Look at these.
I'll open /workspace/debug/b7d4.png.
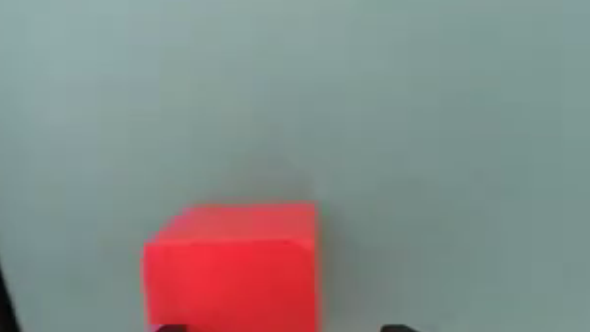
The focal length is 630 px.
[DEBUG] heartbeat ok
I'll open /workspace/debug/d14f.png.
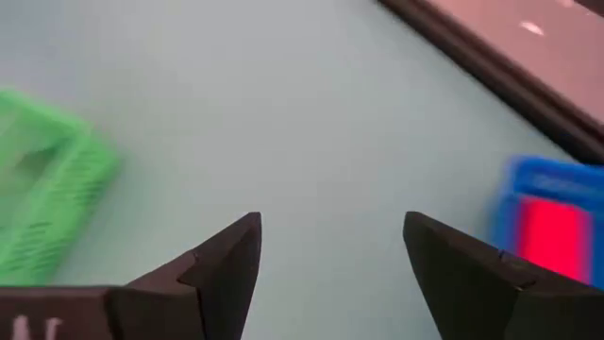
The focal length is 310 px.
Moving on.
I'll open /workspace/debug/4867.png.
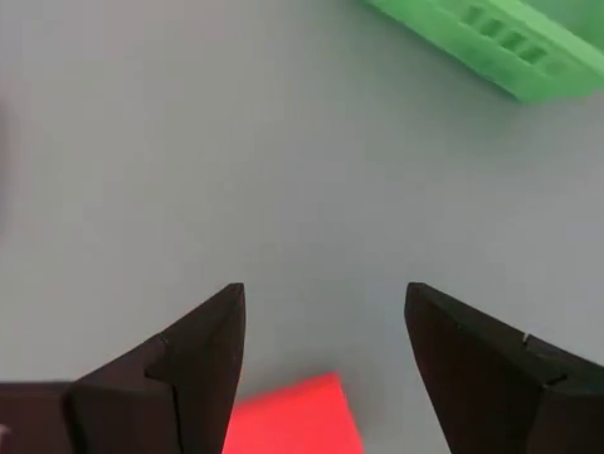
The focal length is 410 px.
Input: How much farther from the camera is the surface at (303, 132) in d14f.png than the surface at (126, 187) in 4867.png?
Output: 3.5 in
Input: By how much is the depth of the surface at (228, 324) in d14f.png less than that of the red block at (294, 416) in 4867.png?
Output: 3.1 in
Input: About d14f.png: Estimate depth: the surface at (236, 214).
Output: about 9.6 in
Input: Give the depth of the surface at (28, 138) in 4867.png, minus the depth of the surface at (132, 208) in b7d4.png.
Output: 2.0 in
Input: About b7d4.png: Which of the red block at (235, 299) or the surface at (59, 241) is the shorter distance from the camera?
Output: the red block at (235, 299)
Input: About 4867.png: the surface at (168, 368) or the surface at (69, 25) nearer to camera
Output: the surface at (168, 368)
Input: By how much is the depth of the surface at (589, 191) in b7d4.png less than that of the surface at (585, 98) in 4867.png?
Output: 1.7 in
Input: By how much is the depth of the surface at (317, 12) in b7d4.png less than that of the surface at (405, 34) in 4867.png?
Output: 2.0 in
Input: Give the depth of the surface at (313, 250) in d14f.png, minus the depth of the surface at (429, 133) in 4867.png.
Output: 2.4 in
